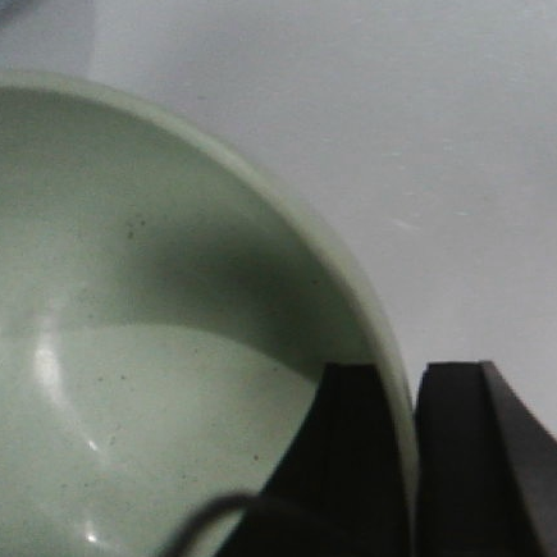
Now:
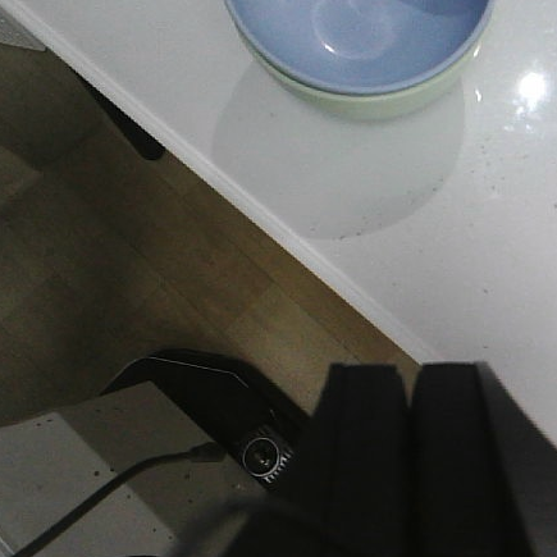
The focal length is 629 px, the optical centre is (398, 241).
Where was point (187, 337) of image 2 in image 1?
hidden
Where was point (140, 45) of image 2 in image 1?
out of view
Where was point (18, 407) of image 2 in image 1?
hidden
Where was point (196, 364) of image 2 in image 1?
hidden
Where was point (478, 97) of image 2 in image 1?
hidden
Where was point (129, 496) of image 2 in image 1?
out of view
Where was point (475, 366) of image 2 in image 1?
on the gripper
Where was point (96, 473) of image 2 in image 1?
out of view
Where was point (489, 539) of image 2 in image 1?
on the gripper
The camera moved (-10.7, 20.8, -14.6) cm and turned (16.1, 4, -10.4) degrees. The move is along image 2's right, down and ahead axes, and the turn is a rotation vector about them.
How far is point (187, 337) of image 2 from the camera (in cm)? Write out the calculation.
Same point in image 1: hidden, so can't triangulate
Estimated depth ≈ 126.9 cm
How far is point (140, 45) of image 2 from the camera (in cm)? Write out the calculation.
Same point in image 1: out of view, so can't triangulate
Estimated depth ≈ 37.9 cm
